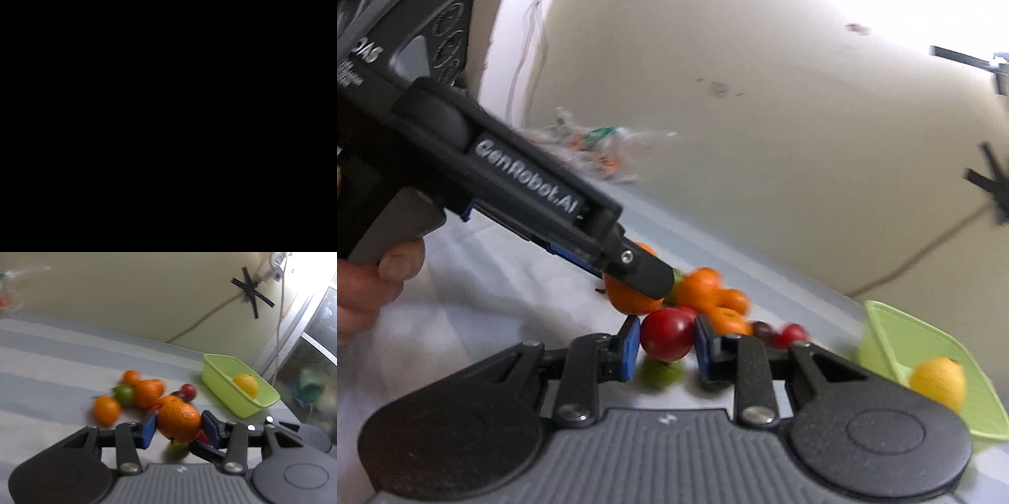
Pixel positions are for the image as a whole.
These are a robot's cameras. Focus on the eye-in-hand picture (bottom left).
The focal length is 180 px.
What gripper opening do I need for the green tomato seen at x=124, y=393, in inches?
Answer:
about 1.1 inches
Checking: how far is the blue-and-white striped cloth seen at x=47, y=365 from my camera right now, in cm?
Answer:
about 20.5 centimeters
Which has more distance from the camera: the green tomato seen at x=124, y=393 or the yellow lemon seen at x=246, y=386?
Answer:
the yellow lemon
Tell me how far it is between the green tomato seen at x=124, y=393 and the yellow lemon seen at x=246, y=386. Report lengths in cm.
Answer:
about 24.6 centimeters
